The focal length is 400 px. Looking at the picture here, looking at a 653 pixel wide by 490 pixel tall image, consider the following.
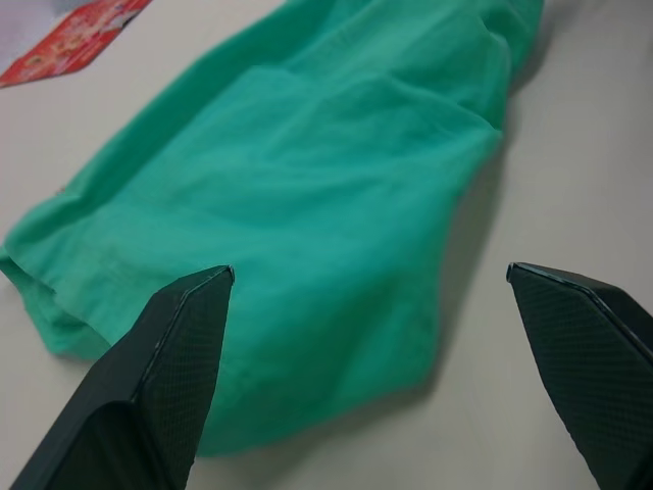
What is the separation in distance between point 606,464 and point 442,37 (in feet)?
0.62

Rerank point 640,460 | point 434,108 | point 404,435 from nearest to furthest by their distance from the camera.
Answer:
1. point 640,460
2. point 404,435
3. point 434,108

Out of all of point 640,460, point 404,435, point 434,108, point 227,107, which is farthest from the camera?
point 227,107

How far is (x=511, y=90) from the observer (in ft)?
0.68

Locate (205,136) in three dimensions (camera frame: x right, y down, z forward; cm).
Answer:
(-7.6, -6.9, 25.4)

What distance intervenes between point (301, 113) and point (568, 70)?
0.14 m

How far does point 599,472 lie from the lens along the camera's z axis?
6.9 cm

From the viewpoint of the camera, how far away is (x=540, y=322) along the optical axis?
89mm

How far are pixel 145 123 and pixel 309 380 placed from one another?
209 mm

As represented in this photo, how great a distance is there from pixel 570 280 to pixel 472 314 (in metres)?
0.07

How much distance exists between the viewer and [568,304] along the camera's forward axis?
7.8cm

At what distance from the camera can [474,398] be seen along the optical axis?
0.13 meters

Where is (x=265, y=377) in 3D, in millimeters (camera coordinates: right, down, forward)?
(-19, 42, 128)

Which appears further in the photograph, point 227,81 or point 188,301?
point 227,81

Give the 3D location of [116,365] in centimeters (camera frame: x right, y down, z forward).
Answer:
(-3.2, 1.9, 6.1)

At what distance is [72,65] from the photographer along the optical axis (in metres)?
0.53

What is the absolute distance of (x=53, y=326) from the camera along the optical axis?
21.3 cm

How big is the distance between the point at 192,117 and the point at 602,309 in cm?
26.5

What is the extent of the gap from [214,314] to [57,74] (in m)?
0.60

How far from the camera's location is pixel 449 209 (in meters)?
0.16

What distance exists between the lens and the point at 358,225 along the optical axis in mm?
156

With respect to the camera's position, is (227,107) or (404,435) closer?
(404,435)
